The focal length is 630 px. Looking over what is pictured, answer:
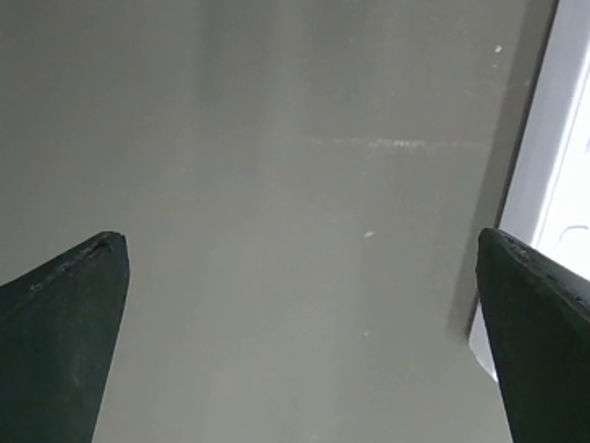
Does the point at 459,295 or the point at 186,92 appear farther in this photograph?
the point at 459,295

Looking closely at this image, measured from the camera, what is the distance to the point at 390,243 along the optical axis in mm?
280

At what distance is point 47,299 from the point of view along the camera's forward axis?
0.106 meters

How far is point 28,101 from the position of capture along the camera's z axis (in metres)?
0.218

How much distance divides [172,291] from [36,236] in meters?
0.058

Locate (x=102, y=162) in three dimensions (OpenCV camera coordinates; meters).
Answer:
(-0.072, -0.022, 0.234)

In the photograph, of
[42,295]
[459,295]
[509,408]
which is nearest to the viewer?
[42,295]

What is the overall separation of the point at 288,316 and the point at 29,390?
18.9 cm

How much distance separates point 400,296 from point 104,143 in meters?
0.148

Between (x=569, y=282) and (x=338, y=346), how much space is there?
7.79 inches

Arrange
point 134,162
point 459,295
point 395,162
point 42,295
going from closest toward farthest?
point 42,295
point 134,162
point 395,162
point 459,295

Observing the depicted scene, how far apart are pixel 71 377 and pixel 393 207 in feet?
0.587

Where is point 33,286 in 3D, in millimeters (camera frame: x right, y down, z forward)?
(-44, 11, 107)

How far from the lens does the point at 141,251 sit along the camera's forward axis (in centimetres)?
25.4

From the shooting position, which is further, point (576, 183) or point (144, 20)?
point (576, 183)

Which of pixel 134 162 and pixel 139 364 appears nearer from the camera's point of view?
pixel 134 162

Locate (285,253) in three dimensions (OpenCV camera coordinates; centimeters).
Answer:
(-0.4, 1.3, 27.0)

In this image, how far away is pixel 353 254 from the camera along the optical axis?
0.913ft

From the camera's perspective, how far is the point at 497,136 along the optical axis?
269 millimetres

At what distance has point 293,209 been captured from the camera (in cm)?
26.1

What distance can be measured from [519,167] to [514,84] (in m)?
0.037

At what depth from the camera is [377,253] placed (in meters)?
0.281

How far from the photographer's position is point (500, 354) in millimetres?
132
